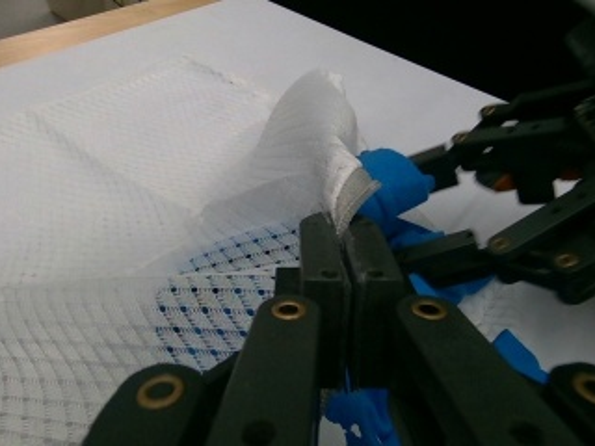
Which has the larger distance to the camera, the point at <177, 311> or the point at <289, 307>? the point at <177, 311>
For the point at <356, 381> and the point at <582, 355>, whose distance to the camera is larger? the point at <582, 355>
What distance is there between the point at <582, 355> and the point at <356, 381>? ~19.0 cm
Under 60 cm from the camera, the point at <428, 136>? yep
Check whether the distance from the camera to the point at <54, 292> is below 36 cm. yep
